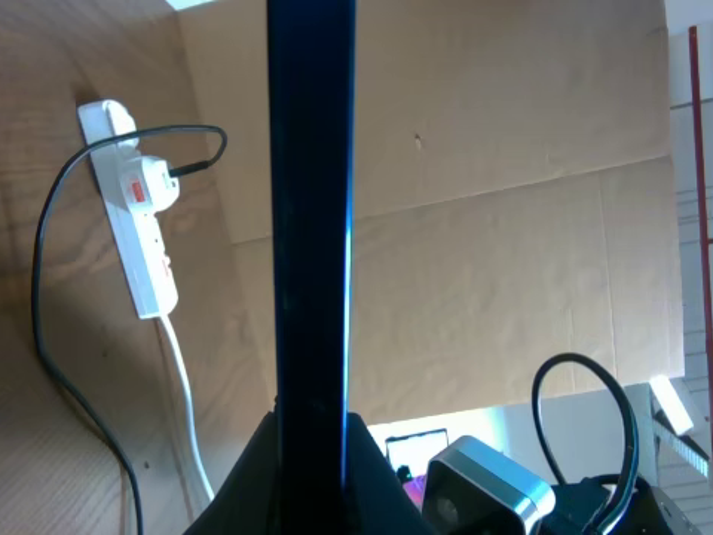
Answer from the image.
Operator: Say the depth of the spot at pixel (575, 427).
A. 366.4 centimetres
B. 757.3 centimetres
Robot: A
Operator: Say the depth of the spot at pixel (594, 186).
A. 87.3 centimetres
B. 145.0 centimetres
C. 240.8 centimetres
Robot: A
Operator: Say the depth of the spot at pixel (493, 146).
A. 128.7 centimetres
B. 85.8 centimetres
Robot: B
